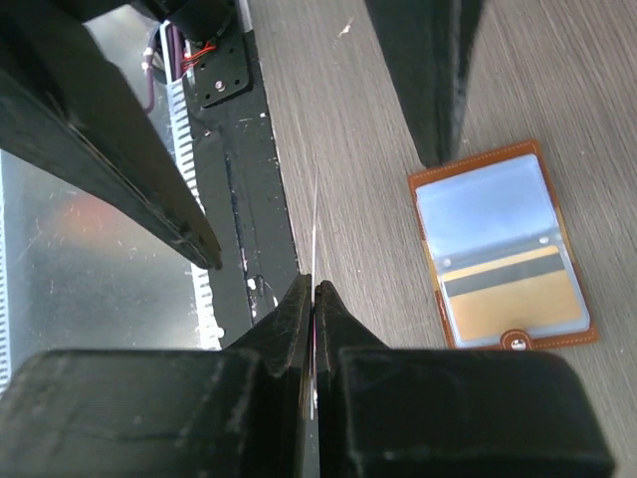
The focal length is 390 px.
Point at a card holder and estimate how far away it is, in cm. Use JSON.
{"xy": [503, 268], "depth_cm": 29.7}
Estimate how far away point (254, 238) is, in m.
0.399
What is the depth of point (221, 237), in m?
0.414
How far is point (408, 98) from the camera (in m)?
0.113
